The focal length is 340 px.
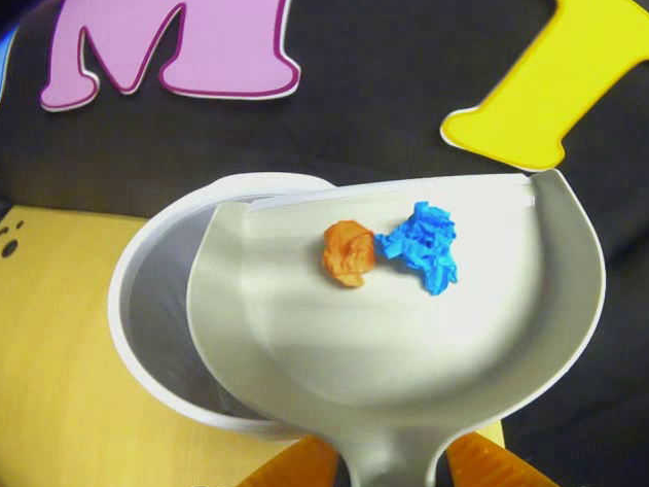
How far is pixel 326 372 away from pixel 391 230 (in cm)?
8.9

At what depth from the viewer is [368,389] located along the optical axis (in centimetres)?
13.8

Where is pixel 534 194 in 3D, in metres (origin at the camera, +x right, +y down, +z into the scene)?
(0.115, -0.035, 0.156)

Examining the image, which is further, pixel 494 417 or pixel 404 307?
pixel 404 307

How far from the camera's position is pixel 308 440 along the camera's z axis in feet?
0.355

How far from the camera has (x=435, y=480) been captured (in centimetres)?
7.3

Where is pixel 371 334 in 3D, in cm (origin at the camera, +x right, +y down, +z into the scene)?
(2.2, 5.0, 15.3)

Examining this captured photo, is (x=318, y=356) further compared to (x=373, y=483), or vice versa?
(x=318, y=356)

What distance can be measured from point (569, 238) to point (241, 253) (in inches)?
7.16

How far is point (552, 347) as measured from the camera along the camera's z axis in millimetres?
108

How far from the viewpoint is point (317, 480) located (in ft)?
0.261

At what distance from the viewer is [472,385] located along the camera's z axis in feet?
0.402

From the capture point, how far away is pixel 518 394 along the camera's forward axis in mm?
98

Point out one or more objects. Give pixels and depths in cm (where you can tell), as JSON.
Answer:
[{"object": "pale grey plastic dustpan", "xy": [400, 332], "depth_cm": 14.9}, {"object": "white ribbed bin", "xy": [153, 311]}]

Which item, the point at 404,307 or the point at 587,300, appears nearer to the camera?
the point at 587,300

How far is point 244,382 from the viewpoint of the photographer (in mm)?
130

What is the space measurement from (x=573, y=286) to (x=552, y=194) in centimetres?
6.1

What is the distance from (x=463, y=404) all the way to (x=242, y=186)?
214mm
